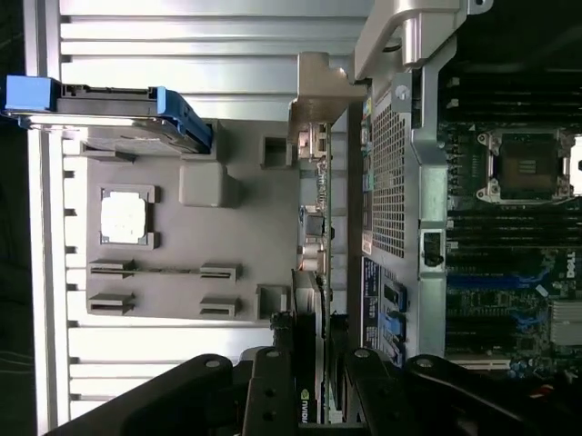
### How far from the surface at (x=396, y=34) is the surface at (x=247, y=124)? Give it in inches. Number only.
6.5

### Find the tray. Give the pixel, then the depth in inches.
(x=246, y=236), 14.5 in

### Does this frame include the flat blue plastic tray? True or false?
false

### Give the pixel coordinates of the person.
not in frame

